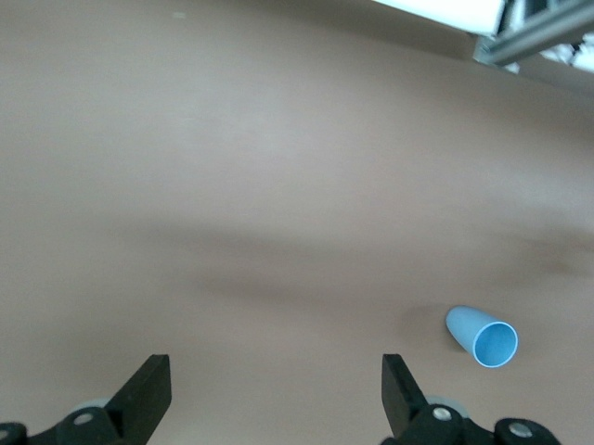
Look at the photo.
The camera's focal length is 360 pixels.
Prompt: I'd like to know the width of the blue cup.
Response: 2.7 inches.

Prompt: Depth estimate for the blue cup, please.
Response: 23.5 inches.

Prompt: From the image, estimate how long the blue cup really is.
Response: 4.7 inches.

